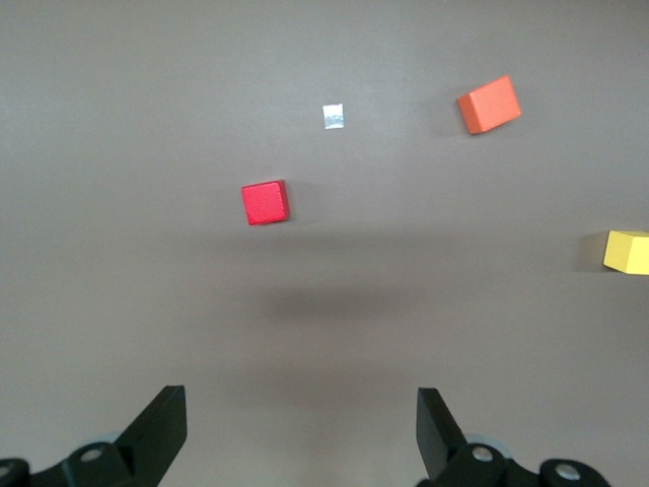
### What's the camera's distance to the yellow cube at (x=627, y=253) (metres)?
It's roughly 0.51 metres from the lens.

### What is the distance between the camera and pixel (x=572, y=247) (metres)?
0.55 metres or so.

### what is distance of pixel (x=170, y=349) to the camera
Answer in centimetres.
Depth: 59 centimetres.

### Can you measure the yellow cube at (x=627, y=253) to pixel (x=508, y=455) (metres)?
roughly 0.36 metres

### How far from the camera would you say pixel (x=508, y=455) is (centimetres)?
Roughly 62 centimetres from the viewpoint.

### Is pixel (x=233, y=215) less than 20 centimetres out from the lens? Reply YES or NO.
NO

